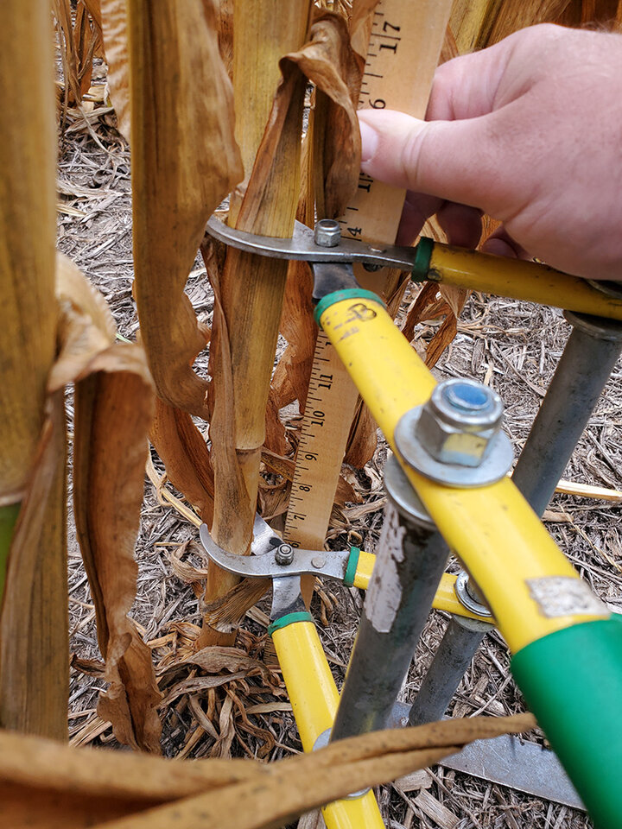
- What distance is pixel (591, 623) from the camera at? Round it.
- 27 cm
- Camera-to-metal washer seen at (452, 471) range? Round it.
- 30 cm
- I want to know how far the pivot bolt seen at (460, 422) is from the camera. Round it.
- 29 cm
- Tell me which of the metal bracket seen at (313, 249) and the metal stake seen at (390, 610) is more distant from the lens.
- the metal bracket
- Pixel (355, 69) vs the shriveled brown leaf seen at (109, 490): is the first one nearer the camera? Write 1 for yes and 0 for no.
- 0
